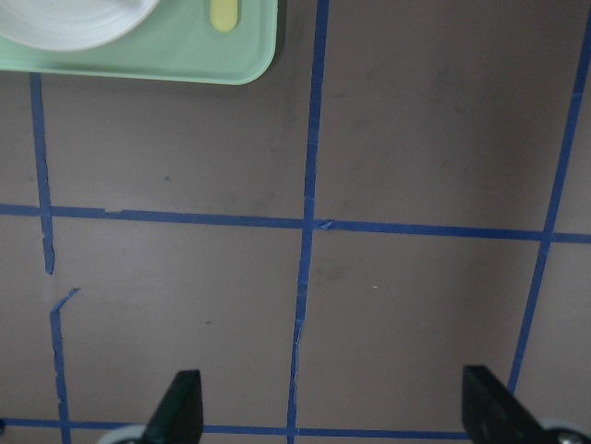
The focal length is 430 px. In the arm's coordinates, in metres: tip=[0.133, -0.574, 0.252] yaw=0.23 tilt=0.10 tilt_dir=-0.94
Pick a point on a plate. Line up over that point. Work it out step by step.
Plate: at (50, 25)
Where the gripper would land: (300, 231)
Offset right in the picture ≈ -0.198 m
Offset up in the picture ≈ 0.183 m
Picture right, in the arm's axes = (cos(yaw), sin(yaw)) = (cos(0.23), sin(0.23)) = (0.974, 0.228)
Picture up, in the arm's axes = (-sin(yaw), cos(yaw)) = (-0.228, 0.974)
Move = offset right × picture right + offset up × picture up = -0.198 × (0.974, 0.228) + 0.183 × (-0.228, 0.974) = (-0.235, 0.133) m
Goal = tip + move = (0.133, -0.574) + (-0.235, 0.133) = (-0.102, -0.441) m
Length of the move = √((-0.235)² + 0.133²) = 0.270 m
Lined up to begin with (within 0.02 m)? 0.270 ≥ 0.02, so no
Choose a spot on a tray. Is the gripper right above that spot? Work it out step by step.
Tray: at (175, 45)
Where the gripper would land: (300, 231)
Offset right in the picture ≈ -0.101 m
Offset up in the picture ≈ 0.166 m
Picture right, in the arm's axes = (cos(yaw), sin(yaw)) = (cos(0.23), sin(0.23)) = (0.974, 0.228)
Picture up, in the arm's axes = (-sin(yaw), cos(yaw)) = (-0.228, 0.974)
Move = offset right × picture right + offset up × picture up = -0.101 × (0.974, 0.228) + 0.166 × (-0.228, 0.974) = (-0.136, 0.139) m
Goal = tip + move = (0.133, -0.574) + (-0.136, 0.139) = (-0.003, -0.435) m
Length of the move = √((-0.136)² + 0.139²) = 0.194 m
Lined up (within 0.02 m)? 0.194 ≥ 0.02, so no
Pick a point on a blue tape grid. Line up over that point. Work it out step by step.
Blue tape grid: at (46, 212)
Where the gripper would land: (300, 231)
Offset right in the picture ≈ -0.235 m
Offset up in the picture ≈ 0.027 m
Picture right, in the arm's axes = (cos(yaw), sin(yaw)) = (cos(0.23), sin(0.23)) = (0.974, 0.228)
Picture up, in the arm's axes = (-sin(yaw), cos(yaw)) = (-0.228, 0.974)
Move = offset right × picture right + offset up × picture up = -0.235 × (0.974, 0.228) + 0.027 × (-0.228, 0.974) = (-0.235, -0.027) m
Goal = tip + move = (0.133, -0.574) + (-0.235, -0.027) = (-0.102, -0.601) m
Length of the move = √((-0.235)² + (-0.027)²) = 0.237 m
Lined up to begin with (within 0.02 m)? 0.237 ≥ 0.02, so no
